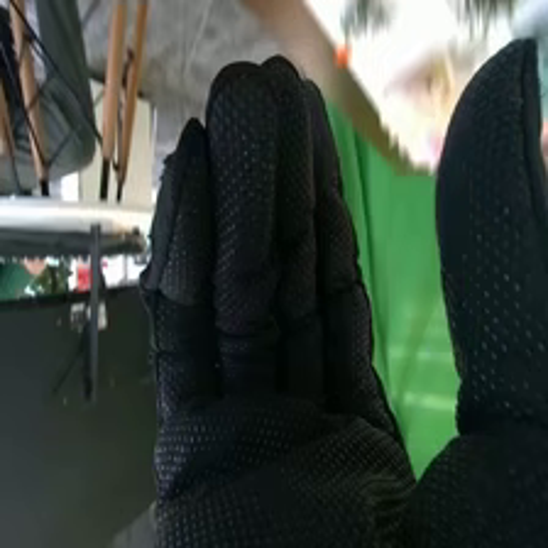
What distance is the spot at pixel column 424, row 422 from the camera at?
Looking through the camera, the spot at pixel column 424, row 422 is about 1.476 metres away.

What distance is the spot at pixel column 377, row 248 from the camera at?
Looking through the camera, the spot at pixel column 377, row 248 is about 1.540 metres away.

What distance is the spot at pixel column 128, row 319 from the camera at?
Looking through the camera, the spot at pixel column 128, row 319 is about 0.716 metres away.

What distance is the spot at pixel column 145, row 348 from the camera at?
Looking through the camera, the spot at pixel column 145, row 348 is about 0.742 metres away.

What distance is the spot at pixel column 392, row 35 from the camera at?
Looking through the camera, the spot at pixel column 392, row 35 is about 0.206 metres away.

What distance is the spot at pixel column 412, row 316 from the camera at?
Looking through the camera, the spot at pixel column 412, row 316 is about 1.478 metres away.

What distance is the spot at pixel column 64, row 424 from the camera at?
The distance between the camera and the spot at pixel column 64, row 424 comes out to 0.609 metres.

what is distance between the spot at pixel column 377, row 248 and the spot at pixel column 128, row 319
distance from the spot at pixel column 377, row 248 to the spot at pixel column 128, row 319 is roughly 1.266 metres

